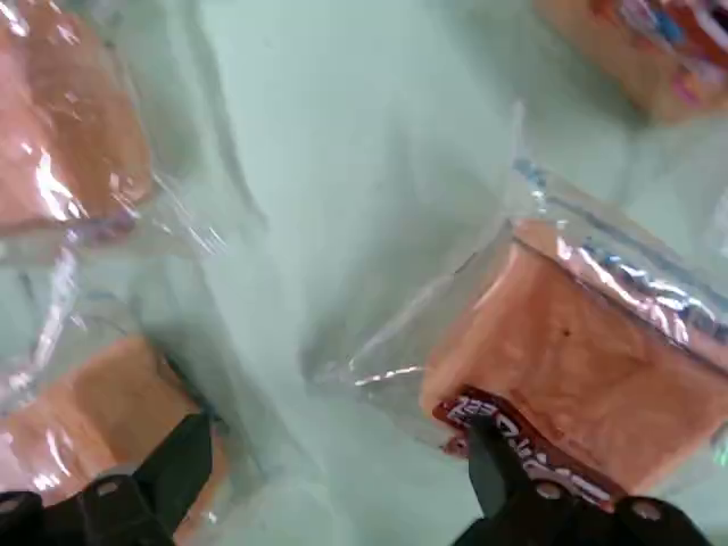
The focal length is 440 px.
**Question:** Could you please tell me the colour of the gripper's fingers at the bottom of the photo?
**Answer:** The gripper's fingers are black.

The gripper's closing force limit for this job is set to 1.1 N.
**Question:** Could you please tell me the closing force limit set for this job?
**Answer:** 1.1 N

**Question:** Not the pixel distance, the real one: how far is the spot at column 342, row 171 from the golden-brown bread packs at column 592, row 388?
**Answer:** 11.4 centimeters

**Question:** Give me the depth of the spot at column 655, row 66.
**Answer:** 12.9 centimeters

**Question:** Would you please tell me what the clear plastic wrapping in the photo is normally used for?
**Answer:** Clear plastic wrapping is normally used to protect a product and keep it clean while letting it be seen.

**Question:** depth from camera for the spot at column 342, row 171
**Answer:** 17.2 centimeters

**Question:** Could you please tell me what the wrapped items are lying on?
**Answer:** The wrapped items are lying on a pale green surface.

